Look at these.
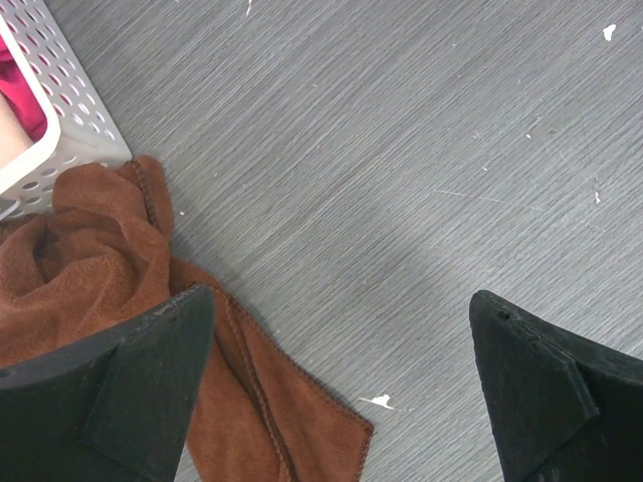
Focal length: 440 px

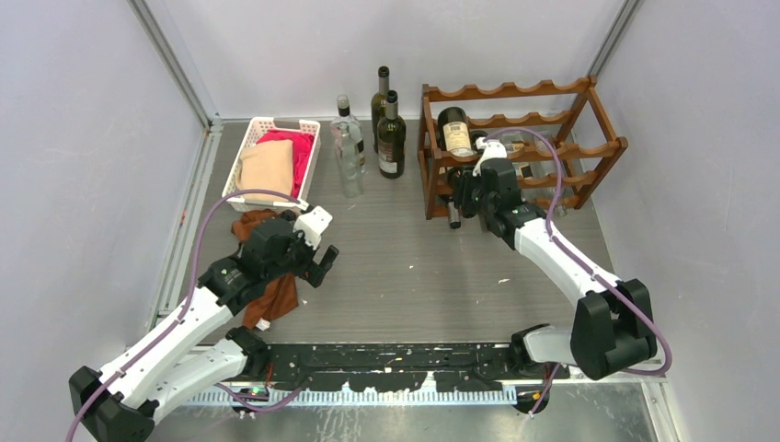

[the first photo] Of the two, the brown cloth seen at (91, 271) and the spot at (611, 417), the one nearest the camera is the spot at (611, 417).
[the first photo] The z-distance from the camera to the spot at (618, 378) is 66 millimetres.
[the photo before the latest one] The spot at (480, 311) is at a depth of 132 millimetres.
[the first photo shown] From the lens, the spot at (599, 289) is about 261 millimetres away.
